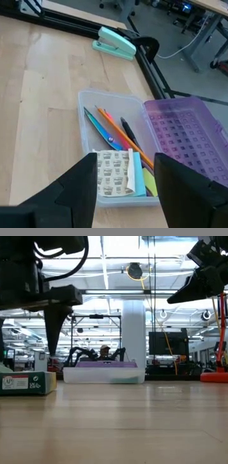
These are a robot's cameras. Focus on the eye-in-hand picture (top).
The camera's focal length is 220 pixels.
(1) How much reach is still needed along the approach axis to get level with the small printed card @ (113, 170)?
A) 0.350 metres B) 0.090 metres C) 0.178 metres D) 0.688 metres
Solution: C) 0.178 metres
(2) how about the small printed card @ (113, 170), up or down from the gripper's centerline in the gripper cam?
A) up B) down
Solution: B) down
